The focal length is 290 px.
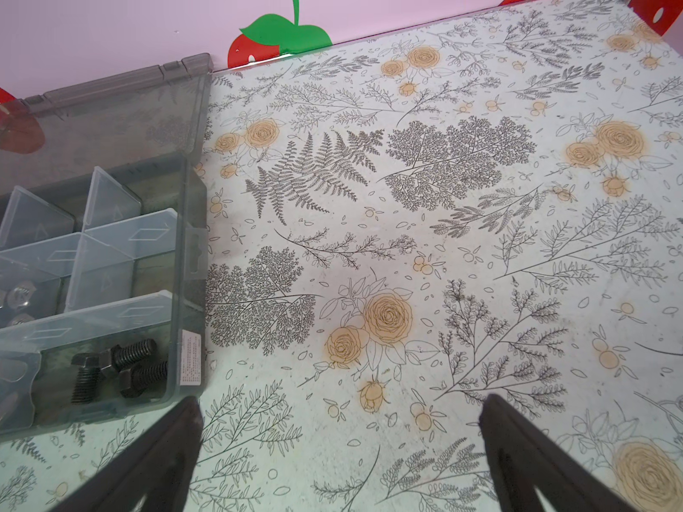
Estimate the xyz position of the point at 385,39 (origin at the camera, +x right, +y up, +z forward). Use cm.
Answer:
(5.8, 26.4, 36.8)

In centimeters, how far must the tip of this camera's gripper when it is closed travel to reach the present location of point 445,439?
14.4

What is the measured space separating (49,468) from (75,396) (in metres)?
0.05

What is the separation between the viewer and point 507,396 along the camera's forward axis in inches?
8.06

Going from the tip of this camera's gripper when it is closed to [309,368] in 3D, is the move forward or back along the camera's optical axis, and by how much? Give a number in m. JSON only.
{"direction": "forward", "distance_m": 0.130}

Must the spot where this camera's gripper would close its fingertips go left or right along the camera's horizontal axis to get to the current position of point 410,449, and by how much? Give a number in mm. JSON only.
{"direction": "right", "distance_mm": 48}

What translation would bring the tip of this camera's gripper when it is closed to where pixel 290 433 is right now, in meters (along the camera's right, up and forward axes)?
(-0.036, -0.071, 0.115)

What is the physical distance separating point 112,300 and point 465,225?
30.8cm

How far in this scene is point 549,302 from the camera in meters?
0.23

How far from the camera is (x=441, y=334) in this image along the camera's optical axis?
0.738 ft

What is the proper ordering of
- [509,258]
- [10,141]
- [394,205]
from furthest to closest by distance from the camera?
[10,141]
[394,205]
[509,258]

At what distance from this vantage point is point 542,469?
68mm

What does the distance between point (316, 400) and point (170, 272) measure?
0.563 ft

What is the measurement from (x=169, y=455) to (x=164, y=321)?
0.20 m

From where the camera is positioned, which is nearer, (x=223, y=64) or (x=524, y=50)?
(x=524, y=50)

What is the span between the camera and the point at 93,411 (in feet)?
0.59

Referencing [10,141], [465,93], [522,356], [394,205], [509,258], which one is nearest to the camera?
[522,356]

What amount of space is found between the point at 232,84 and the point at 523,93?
34.6 cm

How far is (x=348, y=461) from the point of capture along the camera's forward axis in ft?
0.66

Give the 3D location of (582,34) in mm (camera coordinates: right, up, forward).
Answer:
(285, 245, 333)

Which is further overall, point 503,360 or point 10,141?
point 10,141

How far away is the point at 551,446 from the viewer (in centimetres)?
7.2

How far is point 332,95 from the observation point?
0.34 meters

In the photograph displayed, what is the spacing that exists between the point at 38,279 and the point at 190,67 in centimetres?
29.1

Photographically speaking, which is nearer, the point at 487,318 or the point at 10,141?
the point at 487,318

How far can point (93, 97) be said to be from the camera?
0.38 meters

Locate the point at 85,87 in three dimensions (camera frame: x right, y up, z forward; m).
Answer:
(-0.346, 0.214, 0.384)
